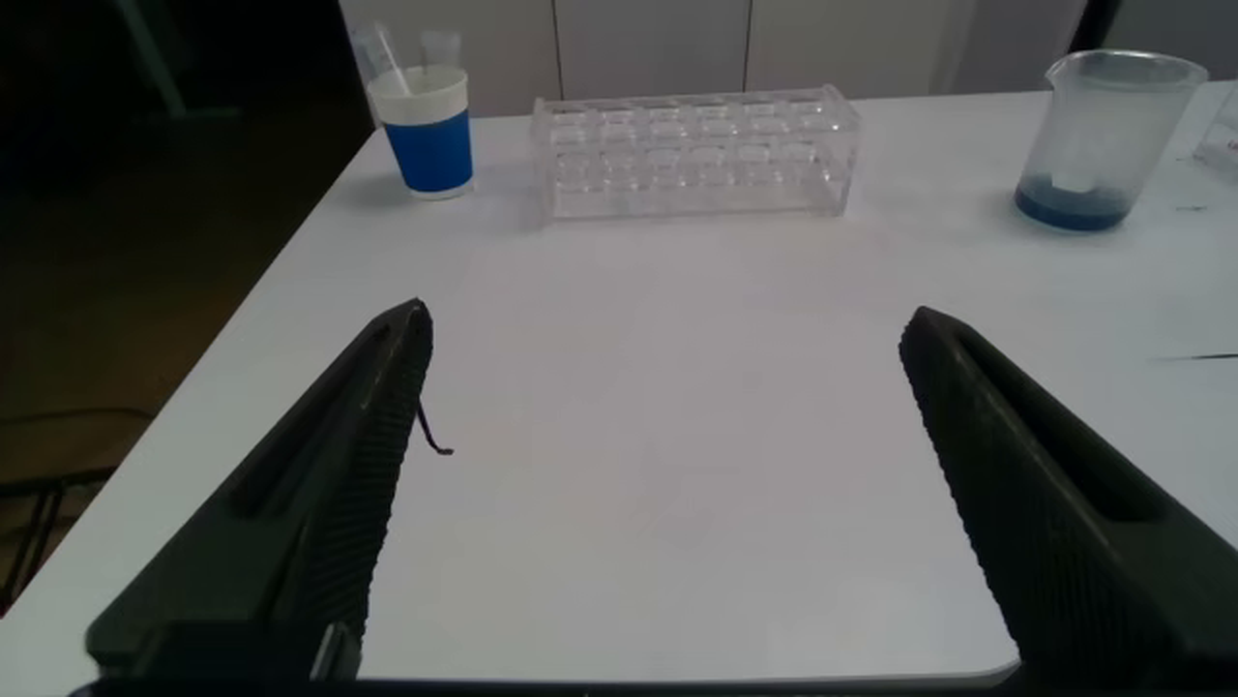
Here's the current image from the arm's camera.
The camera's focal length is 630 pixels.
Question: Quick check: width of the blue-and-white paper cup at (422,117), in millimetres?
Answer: 64 millimetres

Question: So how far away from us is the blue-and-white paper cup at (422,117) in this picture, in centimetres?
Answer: 48.3 centimetres

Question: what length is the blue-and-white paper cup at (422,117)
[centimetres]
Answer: 10.3 centimetres

